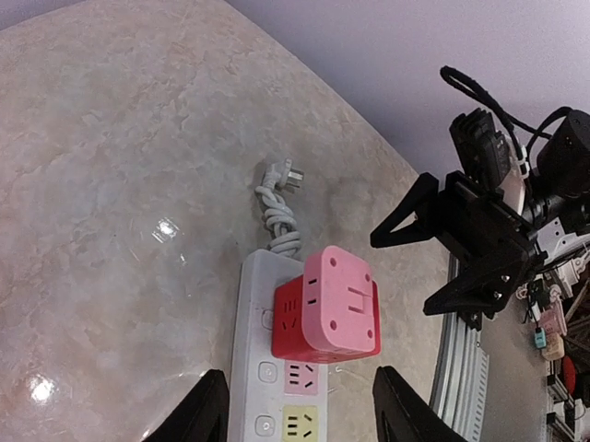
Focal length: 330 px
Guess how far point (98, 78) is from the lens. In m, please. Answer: 0.284 metres
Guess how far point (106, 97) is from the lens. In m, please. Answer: 0.282 metres
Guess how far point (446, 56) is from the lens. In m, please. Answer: 0.499 metres
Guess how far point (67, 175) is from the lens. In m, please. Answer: 0.228 metres
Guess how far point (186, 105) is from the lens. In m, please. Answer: 0.341 metres
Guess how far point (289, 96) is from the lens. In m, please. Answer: 0.466 metres
